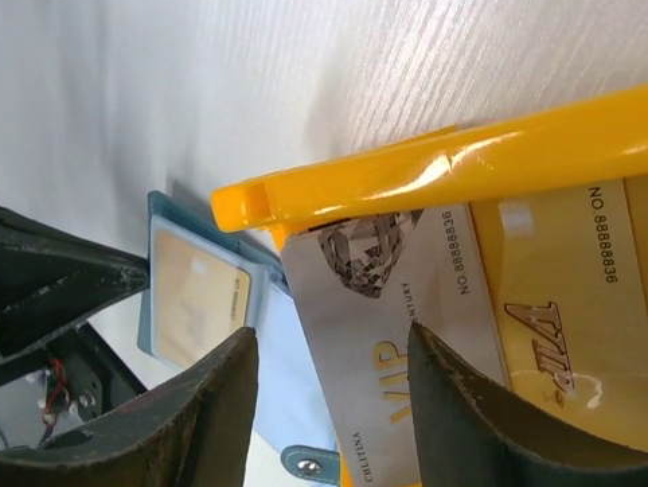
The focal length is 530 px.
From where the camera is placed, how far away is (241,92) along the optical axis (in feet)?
0.713

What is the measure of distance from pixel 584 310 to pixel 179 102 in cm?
19.4

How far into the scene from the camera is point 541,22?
5.30 inches

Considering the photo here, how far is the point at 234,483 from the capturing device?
0.372ft

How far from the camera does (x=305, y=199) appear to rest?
10.6 cm

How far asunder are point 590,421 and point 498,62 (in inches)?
4.01

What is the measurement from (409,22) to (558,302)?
0.303 feet

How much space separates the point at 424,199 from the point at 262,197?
3.3 centimetres

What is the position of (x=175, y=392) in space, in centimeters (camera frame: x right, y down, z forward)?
(-2.7, 2.7, 9.6)

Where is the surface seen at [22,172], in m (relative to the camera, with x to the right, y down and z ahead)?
(-0.222, -0.052, 0.396)

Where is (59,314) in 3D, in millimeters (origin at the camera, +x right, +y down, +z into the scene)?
(-131, 35, 264)

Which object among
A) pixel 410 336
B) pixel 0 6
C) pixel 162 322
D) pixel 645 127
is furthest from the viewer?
pixel 0 6

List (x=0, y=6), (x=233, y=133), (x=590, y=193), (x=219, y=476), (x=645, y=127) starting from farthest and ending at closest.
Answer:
(x=0, y=6)
(x=233, y=133)
(x=590, y=193)
(x=219, y=476)
(x=645, y=127)

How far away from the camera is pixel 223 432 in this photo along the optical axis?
0.332 ft

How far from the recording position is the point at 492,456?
0.222 ft

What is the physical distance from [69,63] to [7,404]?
515mm

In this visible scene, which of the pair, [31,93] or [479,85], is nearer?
[479,85]

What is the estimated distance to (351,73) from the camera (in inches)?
7.03

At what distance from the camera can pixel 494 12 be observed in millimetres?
142

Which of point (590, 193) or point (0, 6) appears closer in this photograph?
point (590, 193)

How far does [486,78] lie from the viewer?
0.488 ft

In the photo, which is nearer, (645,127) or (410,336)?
(645,127)

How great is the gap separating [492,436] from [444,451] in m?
0.026
